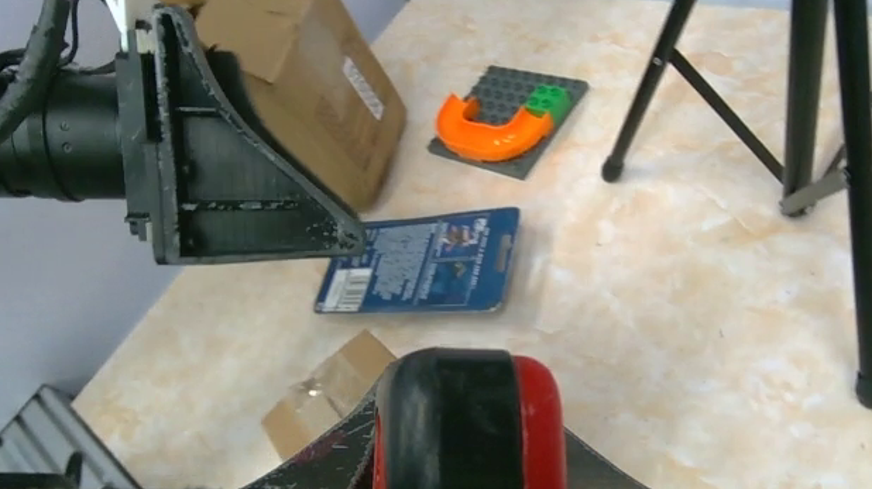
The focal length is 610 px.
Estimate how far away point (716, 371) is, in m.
0.432
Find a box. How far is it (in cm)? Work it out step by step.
Location: (322, 400)
Edge pixels: (272, 444), (384, 345)
Size in the image = sqrt((384 - 272)^2 + (444 - 345)^2) = 149 px
True size ≈ 9.5 cm
Depth = focal length * true size / size in the image = 610 * 9.5 / 149 = 38.9 cm
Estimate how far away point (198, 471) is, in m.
0.561
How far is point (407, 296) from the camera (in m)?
0.537
